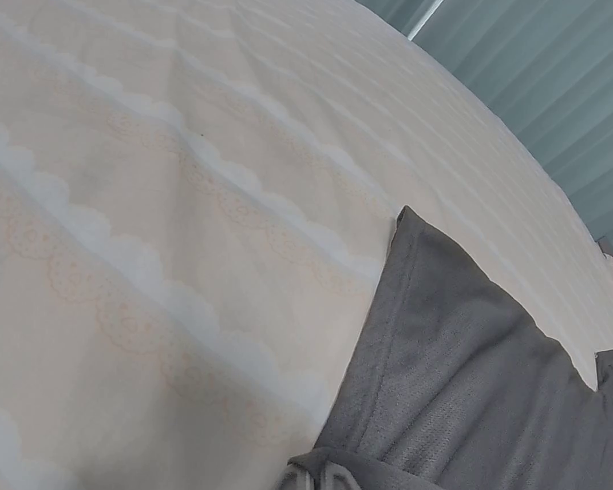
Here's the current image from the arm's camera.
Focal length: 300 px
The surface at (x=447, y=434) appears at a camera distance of 116 mm.
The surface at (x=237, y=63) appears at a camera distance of 239 mm.
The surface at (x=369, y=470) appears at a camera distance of 83 mm.
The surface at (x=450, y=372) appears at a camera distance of 140 mm.
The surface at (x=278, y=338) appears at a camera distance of 116 mm.
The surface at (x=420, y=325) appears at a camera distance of 150 mm.
